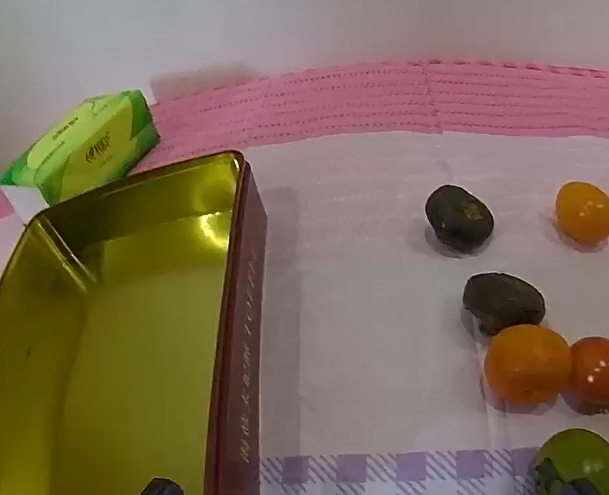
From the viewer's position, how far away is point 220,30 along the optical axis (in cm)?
43.0

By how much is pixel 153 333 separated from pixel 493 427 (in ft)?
0.63

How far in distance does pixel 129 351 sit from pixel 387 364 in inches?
5.87

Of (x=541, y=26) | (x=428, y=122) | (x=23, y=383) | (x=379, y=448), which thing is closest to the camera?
(x=379, y=448)

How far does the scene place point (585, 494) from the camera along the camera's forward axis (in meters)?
0.07

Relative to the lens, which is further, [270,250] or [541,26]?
[541,26]

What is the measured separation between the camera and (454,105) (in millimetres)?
358

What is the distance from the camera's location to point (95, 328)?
0.857 ft

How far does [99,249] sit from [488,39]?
1.348 feet

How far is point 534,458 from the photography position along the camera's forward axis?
0.15 m

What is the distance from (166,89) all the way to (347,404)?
434mm

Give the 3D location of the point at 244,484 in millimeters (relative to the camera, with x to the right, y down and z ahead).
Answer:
(-26, 91, 155)

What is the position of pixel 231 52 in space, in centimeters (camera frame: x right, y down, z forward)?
(-8.4, -21.6, 44.9)

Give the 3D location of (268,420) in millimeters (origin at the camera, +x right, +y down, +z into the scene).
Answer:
(-18, 80, 195)

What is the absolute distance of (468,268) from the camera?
232mm

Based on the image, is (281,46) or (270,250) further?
(281,46)

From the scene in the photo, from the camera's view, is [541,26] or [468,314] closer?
[468,314]

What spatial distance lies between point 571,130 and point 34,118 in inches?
24.21

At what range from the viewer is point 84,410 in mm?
221

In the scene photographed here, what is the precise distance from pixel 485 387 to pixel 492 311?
35 millimetres

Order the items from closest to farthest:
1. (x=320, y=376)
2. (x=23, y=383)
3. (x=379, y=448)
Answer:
(x=379, y=448), (x=320, y=376), (x=23, y=383)

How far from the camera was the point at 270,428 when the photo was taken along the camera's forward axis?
0.19 metres

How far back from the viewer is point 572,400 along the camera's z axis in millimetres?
167
